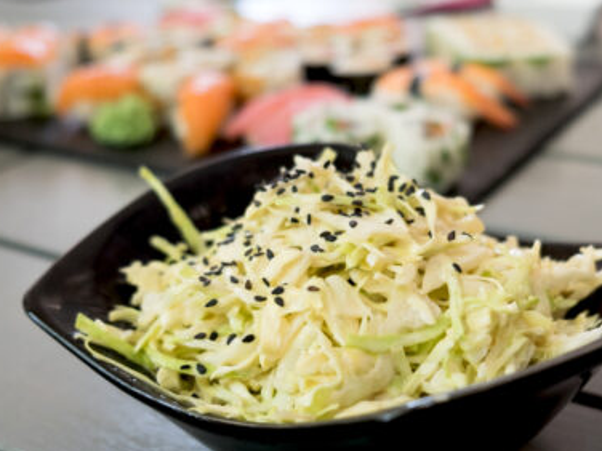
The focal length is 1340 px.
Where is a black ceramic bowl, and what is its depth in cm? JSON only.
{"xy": [370, 439], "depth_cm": 33.4}
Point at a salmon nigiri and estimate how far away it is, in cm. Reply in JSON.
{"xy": [95, 88], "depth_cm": 67.8}
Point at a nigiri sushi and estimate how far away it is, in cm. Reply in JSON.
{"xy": [450, 90], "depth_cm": 65.0}
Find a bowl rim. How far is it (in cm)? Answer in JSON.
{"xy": [364, 418], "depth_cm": 32.8}
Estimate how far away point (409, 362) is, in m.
0.36
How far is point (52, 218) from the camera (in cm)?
56.8
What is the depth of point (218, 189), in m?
0.44
